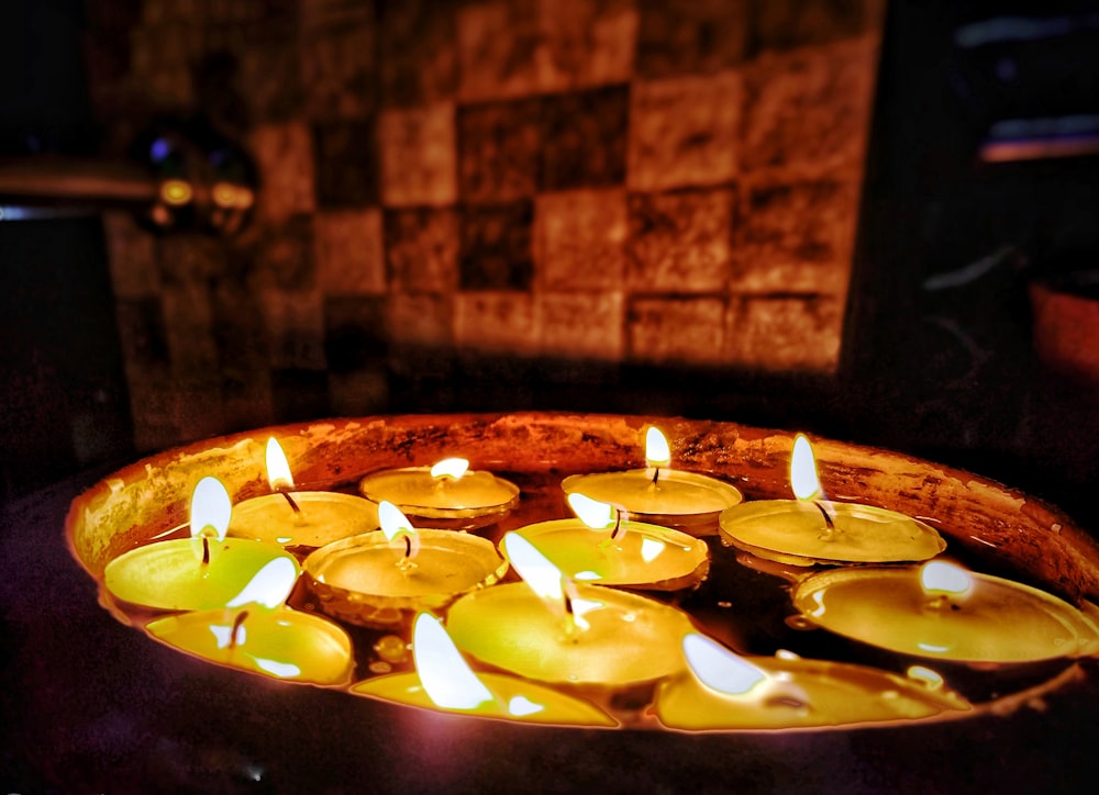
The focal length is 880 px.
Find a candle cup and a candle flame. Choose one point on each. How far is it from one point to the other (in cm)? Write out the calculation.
Candle cup: pixel (828, 535), depth: about 15.9 cm
Candle flame: pixel (444, 668), depth: about 10.6 cm
Difference in the image plane: about 6.4 cm
Depth difference = 15.9 - 10.6 = 5.3 cm
Straight-line distance = sqrt(difference in the image plane^2 + depth difference^2) = sqrt(6.4^2 + 5.3^2) = 8.3 cm
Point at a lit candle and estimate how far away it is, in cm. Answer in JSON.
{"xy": [791, 693], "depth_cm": 10.8}
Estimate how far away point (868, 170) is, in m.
0.239
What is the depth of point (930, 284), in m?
0.239
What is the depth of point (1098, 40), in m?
0.210
